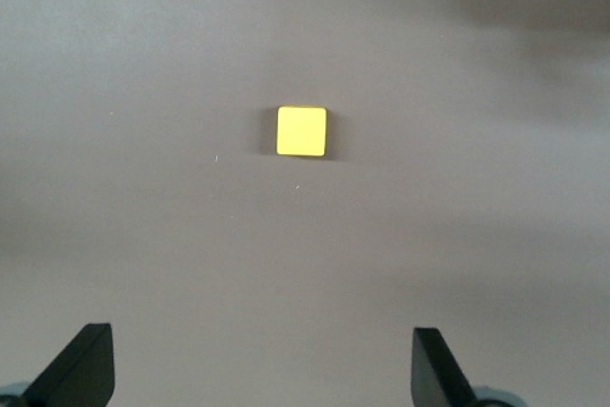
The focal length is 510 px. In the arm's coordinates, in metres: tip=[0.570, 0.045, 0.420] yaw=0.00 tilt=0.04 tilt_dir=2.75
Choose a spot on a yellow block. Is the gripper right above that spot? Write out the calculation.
Yellow block: pixel (302, 125)
Going straight down, the gripper lands at: (302, 170)
Offset right in the image ≈ 0.001 m
Offset up in the image ≈ 0.052 m
Image right, in the arm's axes = (cos(yaw), sin(yaw)) = (cos(0.00), sin(0.00)) = (1.000, 0.000)
Image up, in the arm's axes = (-sin(yaw), cos(yaw)) = (0.000, 1.000)
Move = offset right × image right + offset up × image up = 0.001 × (1.000, 0.000) + 0.052 × (0.000, 1.000) = (0.001, 0.052) m
New position = tip + move = (0.570, 0.045) + (0.001, 0.052) = (0.571, 0.097) m
Length of the move = √(0.001² + 0.052²) = 0.052 m
Lined up (within 0.02 m)? 0.052 ≥ 0.02, so no
